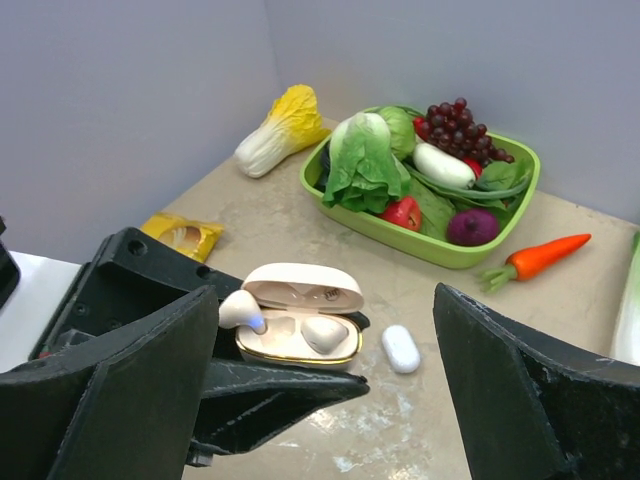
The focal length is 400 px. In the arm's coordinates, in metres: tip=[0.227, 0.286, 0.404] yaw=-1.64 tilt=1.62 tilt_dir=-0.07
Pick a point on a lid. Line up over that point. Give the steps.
Lid: pixel (323, 289)
Spot straight below the gripper: (330, 324)
Error right in the image ~ -0.002 m
Error up in the image ~ 0.012 m
Image right, in the arm's axes = (cos(yaw), sin(yaw)) = (cos(-1.64), sin(-1.64)) = (-0.069, -0.998)
Image up, in the arm's axes = (-sin(yaw), cos(yaw)) = (0.998, -0.069)
Move = error right * image right + error up * image up = -0.002 * (-0.069, -0.998) + 0.012 * (0.998, -0.069) = (0.012, 0.001) m
New position = tip + move = (0.227, 0.286) + (0.012, 0.001) = (0.239, 0.287) m
Distance to move = sqrt(0.012**2 + 0.001**2) = 0.012 m
Lined up before the move (within 0.02 m)? 0.012 < 0.02, so yes
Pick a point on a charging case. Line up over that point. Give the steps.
Charging case: pixel (292, 292)
Spot straight below the gripper: (330, 324)
Error right in the image ~ -0.016 m
Error up in the image ~ 0.013 m
Image right, in the arm's axes = (cos(yaw), sin(yaw)) = (cos(-1.64), sin(-1.64)) = (-0.069, -0.998)
Image up, in the arm's axes = (-sin(yaw), cos(yaw)) = (0.998, -0.069)
Move = error right * image right + error up * image up = -0.016 * (-0.069, -0.998) + 0.013 * (0.998, -0.069) = (0.014, 0.015) m
New position = tip + move = (0.227, 0.286) + (0.014, 0.015) = (0.241, 0.301) m
Distance to move = sqrt(0.014**2 + 0.015**2) = 0.021 m
Lined up before the move (within 0.02 m)? 0.021 >= 0.02, so no
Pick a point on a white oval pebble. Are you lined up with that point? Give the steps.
White oval pebble: pixel (398, 344)
Spot straight below the gripper: (330, 324)
Error right in the image ~ 0.053 m
Error up in the image ~ 0.167 m (measured in the arm's xy plane; from this camera angle, the point appears below the landing spot)
Image right, in the arm's axes = (cos(yaw), sin(yaw)) = (cos(-1.64), sin(-1.64)) = (-0.069, -0.998)
Image up, in the arm's axes = (-sin(yaw), cos(yaw)) = (0.998, -0.069)
Move = error right * image right + error up * image up = 0.053 * (-0.069, -0.998) + 0.167 * (0.998, -0.069) = (0.163, -0.064) m
New position = tip + move = (0.227, 0.286) + (0.163, -0.064) = (0.390, 0.222) m
Distance to move = sqrt(0.163**2 + (-0.064)**2) = 0.175 m
Lined up (within 0.02 m)? 0.175 >= 0.02, so no
